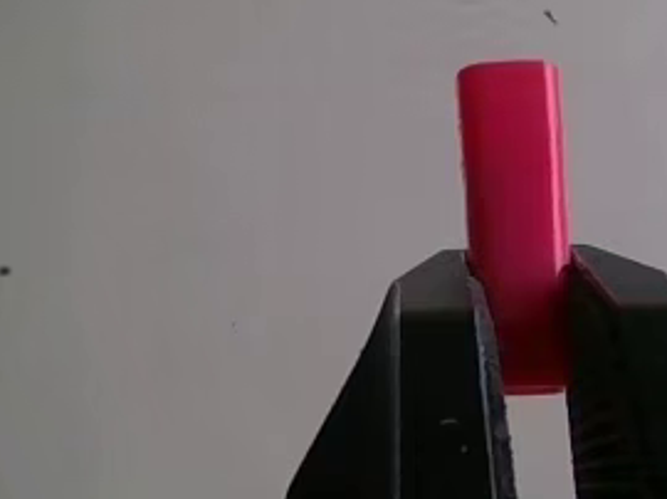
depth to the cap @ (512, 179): 3.8 in
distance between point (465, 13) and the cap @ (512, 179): 5.2 in
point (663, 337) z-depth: 3.0 in
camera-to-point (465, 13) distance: 8.6 in
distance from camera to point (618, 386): 2.9 in
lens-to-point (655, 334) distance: 3.0 in
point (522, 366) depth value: 3.6 in
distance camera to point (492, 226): 3.7 in
